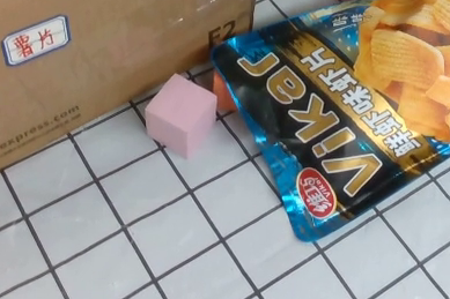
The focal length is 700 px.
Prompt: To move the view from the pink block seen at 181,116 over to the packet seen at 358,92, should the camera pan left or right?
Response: right

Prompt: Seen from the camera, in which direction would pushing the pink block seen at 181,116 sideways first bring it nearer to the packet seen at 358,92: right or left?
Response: right

